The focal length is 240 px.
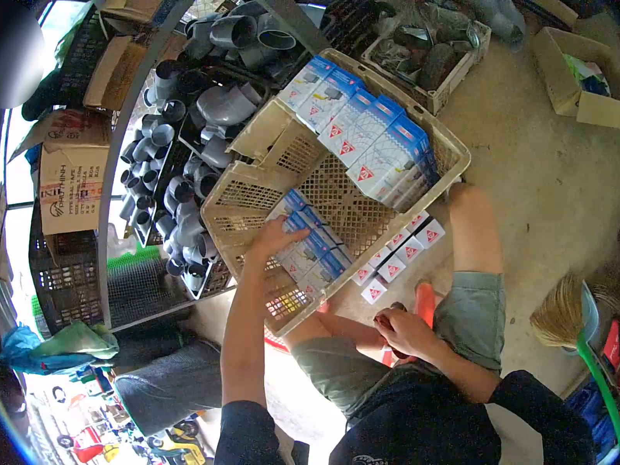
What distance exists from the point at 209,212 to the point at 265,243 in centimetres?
16.6

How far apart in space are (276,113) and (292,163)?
0.577 feet

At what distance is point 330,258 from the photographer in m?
0.546

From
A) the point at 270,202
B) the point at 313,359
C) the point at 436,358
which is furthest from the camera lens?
the point at 270,202

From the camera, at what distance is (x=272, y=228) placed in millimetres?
560

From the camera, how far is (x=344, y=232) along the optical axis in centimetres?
63.5

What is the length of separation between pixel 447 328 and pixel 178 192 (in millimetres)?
1021

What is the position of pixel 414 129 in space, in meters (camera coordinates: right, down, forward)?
(0.149, -0.149, 0.296)

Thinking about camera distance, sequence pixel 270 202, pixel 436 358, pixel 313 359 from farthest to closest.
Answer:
pixel 270 202, pixel 313 359, pixel 436 358

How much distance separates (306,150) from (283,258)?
29.8 centimetres

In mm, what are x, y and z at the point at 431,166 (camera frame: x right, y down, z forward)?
(228, -126, 395)

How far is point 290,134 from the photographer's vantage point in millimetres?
537

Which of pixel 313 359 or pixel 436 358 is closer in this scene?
pixel 436 358

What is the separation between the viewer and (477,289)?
0.311 meters

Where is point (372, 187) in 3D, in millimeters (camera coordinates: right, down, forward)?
(90, -66, 333)

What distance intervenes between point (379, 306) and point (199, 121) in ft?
3.487

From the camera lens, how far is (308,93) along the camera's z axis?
38.3 cm

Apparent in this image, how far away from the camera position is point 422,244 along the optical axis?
2.264 ft

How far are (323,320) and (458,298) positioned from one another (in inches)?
14.71

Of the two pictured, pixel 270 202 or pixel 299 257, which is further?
pixel 270 202

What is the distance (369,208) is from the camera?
0.599 m

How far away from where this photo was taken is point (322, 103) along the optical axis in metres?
0.374
